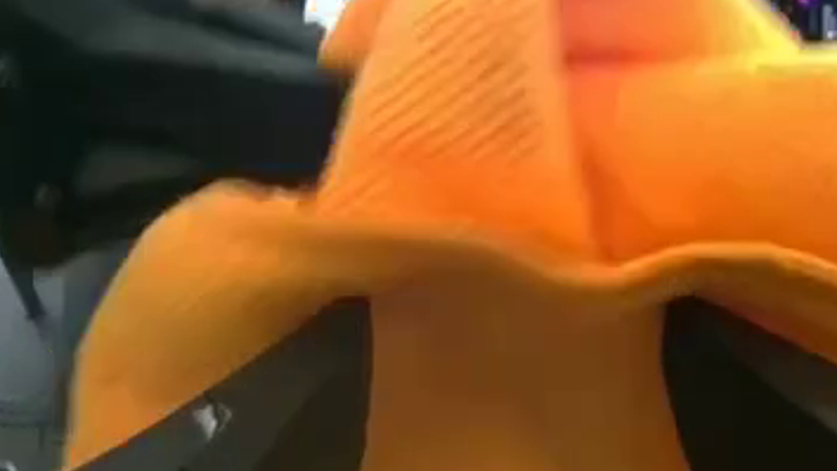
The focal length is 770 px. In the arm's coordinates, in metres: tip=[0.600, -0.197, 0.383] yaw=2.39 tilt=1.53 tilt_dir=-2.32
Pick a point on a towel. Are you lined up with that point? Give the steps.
Towel: at (658, 140)
Where the gripper would land, going straight down: (539, 336)
Error right in the picture ≈ 0.018 m
Error up in the picture ≈ 0.001 m
Picture right, in the arm's axes = (cos(yaw), sin(yaw)) = (cos(2.39), sin(2.39)) = (-0.731, 0.683)
Picture up, in the arm's axes = (-sin(yaw), cos(yaw)) = (-0.683, -0.731)
Move = error right × picture right + error up × picture up = 0.018 × (-0.731, 0.683) + 0.001 × (-0.683, -0.731) = (-0.014, 0.012) m
Target = tip + move = (0.600, -0.197) + (-0.014, 0.012) = (0.586, -0.185) m
Length of the move = √((-0.014)² + 0.012²) = 0.018 m
Lined up (within 0.02 m)? 0.018 < 0.02, so yes
